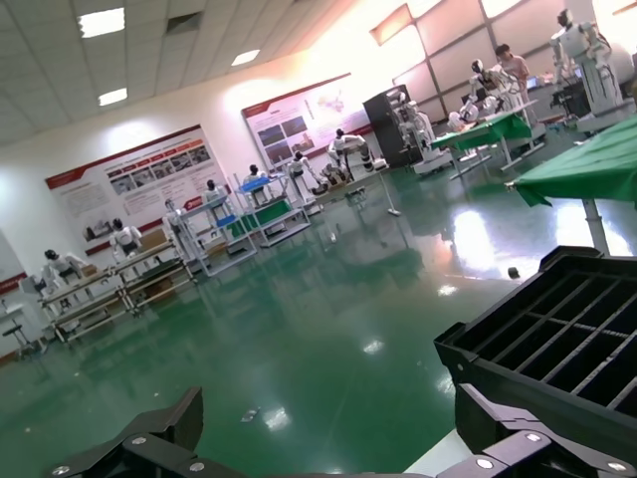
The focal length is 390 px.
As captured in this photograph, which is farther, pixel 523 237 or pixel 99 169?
pixel 99 169

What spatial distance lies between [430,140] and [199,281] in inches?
173.91

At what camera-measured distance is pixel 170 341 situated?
13.423 ft

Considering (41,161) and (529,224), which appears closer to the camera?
(529,224)

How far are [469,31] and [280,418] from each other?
25.062ft

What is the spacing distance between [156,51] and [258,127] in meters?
2.447

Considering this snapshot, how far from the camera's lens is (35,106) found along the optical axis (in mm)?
5641

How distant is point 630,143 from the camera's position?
170.1cm

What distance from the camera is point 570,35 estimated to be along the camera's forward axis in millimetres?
4548

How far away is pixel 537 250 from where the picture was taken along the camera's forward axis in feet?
8.930

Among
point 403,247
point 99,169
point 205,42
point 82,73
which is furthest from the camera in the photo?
point 99,169

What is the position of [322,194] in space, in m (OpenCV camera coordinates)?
(0.091, -0.546, 5.042)

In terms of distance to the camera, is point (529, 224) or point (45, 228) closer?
point (529, 224)

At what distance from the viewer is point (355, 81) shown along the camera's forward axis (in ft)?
27.546

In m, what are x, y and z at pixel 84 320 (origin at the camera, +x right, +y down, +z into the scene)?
(-3.671, 1.314, 6.132)

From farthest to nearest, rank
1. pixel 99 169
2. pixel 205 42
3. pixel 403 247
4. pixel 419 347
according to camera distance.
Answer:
pixel 99 169, pixel 205 42, pixel 403 247, pixel 419 347

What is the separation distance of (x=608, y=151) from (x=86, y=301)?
22.351ft

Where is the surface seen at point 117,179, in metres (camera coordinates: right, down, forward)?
(-3.483, -1.009, 6.831)

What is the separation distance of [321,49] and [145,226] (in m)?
5.117

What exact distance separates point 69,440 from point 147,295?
3.629 meters

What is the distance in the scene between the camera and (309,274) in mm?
4334

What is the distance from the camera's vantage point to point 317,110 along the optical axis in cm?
812.4

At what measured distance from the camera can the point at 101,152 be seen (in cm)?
675.0
